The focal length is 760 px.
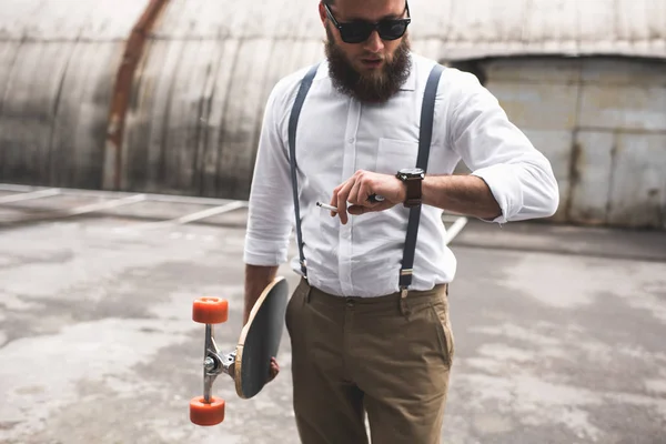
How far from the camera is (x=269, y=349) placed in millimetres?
2564

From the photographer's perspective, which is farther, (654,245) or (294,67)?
(294,67)

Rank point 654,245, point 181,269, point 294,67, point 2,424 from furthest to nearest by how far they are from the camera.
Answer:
point 294,67 → point 654,245 → point 181,269 → point 2,424

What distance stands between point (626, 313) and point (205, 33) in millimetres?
9531

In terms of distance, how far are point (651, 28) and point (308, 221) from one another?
1110 cm

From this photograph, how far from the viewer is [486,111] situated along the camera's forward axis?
82.1 inches

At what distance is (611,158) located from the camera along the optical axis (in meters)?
11.6

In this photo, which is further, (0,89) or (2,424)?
(0,89)

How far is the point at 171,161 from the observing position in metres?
13.3

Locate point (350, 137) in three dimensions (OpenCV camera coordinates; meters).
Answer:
(0.05, -0.25, 2.26)

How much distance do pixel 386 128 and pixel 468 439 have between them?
2.53 meters

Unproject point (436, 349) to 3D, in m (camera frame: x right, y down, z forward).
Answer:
(0.32, 0.39, 2.31)

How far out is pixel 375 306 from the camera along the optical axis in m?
2.28

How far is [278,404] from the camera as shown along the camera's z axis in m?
4.55

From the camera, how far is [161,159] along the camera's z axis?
13.3 metres

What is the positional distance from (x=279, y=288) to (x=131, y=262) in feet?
19.3

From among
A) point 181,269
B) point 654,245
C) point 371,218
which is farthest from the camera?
point 654,245

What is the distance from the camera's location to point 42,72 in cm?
1410

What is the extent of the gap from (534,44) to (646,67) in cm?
171

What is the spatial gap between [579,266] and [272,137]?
6935 mm

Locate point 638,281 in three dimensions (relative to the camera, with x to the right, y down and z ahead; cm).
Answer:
(321, 62, 796)

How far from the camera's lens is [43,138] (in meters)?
13.8

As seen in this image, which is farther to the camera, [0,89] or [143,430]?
[0,89]
